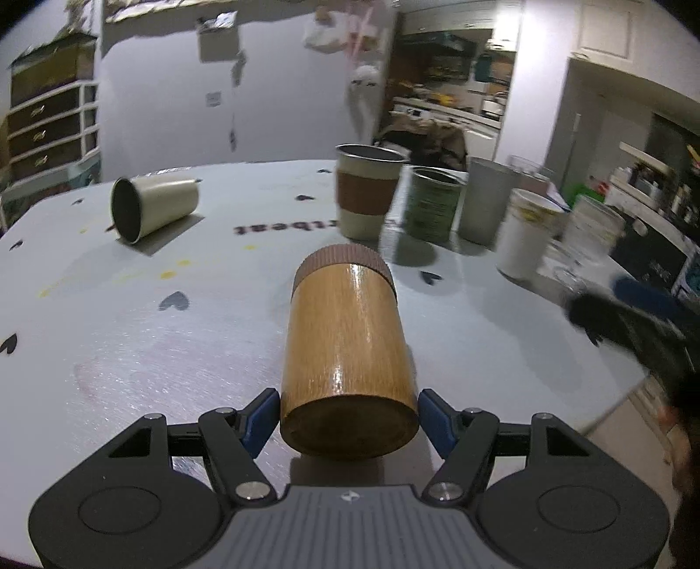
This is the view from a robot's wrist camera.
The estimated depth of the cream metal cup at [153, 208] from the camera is 31 cm.
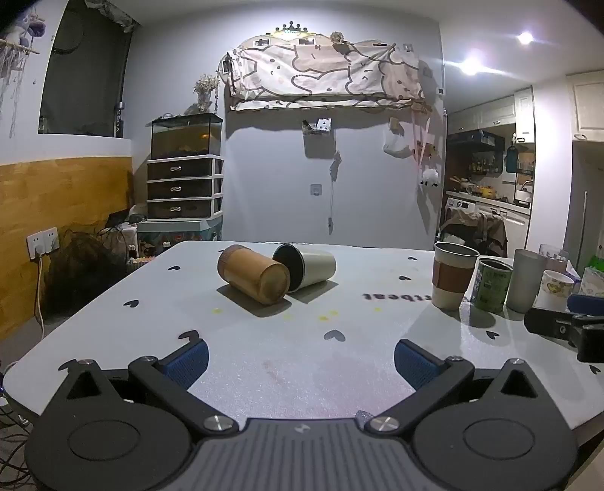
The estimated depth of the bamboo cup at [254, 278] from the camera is 41 cm.
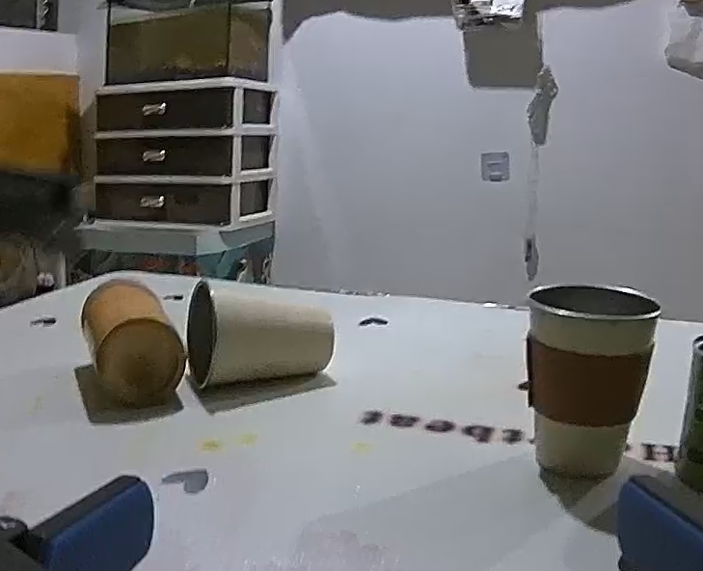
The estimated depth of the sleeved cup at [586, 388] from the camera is 38 cm.
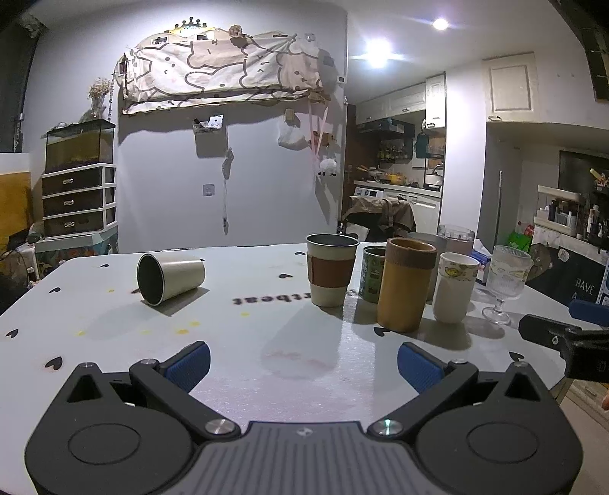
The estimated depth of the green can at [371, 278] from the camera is 46 cm.
